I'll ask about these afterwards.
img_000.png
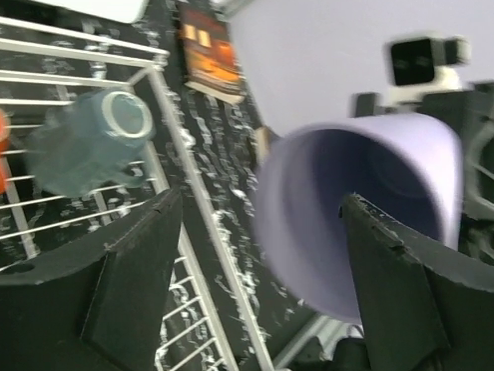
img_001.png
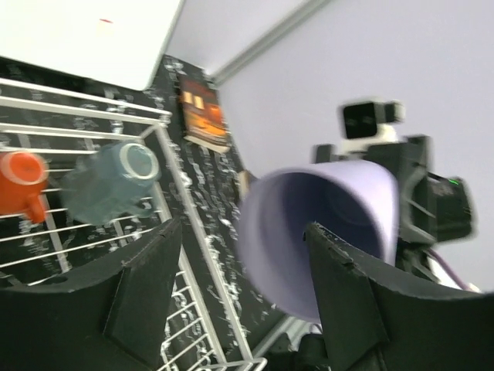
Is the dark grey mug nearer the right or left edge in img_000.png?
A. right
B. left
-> B. left
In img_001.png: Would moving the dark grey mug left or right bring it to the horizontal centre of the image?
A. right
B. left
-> A. right
